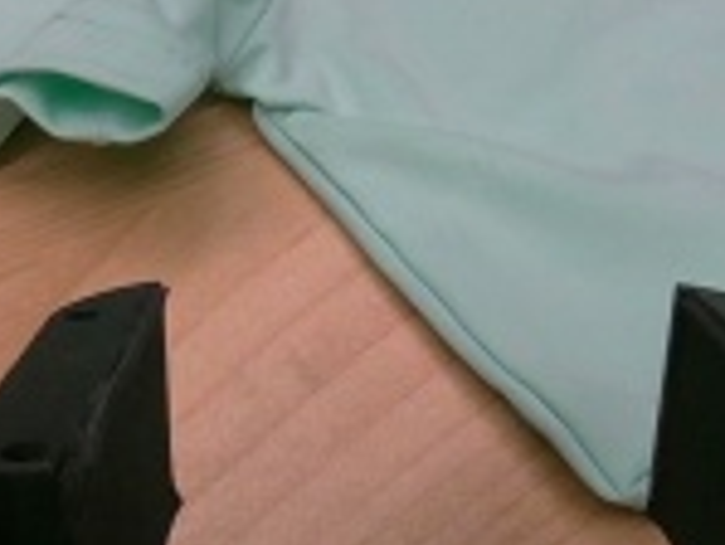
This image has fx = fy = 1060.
### Which one is closer up, pixel (352,401) or pixel (688,206)? Reply in plain English.
Between pixel (688,206) and pixel (352,401), the nearer to the camera turns out to be pixel (352,401).

### Which one is closer up, pixel (313,90) or pixel (318,299)? Reply in plain English.
Between pixel (318,299) and pixel (313,90), the nearer to the camera turns out to be pixel (318,299).

### Which one is closer up, pixel (177,231) or pixel (532,523)? Reply in plain English.
Between pixel (532,523) and pixel (177,231), the nearer to the camera turns out to be pixel (532,523).

### From where this photo was taken, how far away is pixel (644,406)? Reply in plain English.
Measured from the camera, pixel (644,406) is 151 millimeters away.

### If you stretched a string from pixel (318,299) straight to pixel (313,90), how long would it be? Reply in plain English.
From pixel (318,299) to pixel (313,90) it is 46 millimeters.

### Work out how far pixel (532,523) is from pixel (644,406). Reply in plain English.
From pixel (532,523) to pixel (644,406) it is 26 millimeters.

